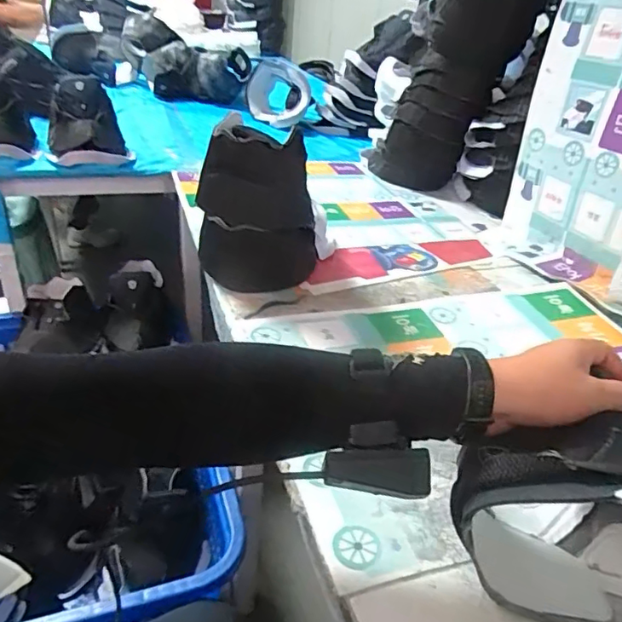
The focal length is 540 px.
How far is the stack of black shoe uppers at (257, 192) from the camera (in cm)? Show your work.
Edge pixels: (236, 114), (243, 293)
Actual span ≈ 25.2 cm
Apparent span = sqrt((243 - 236)^2 + (293 - 114)^2) = 179 px
Distance = focal length * actual span / apparent span = 540 * 25.2 / 179 = 76.0 cm
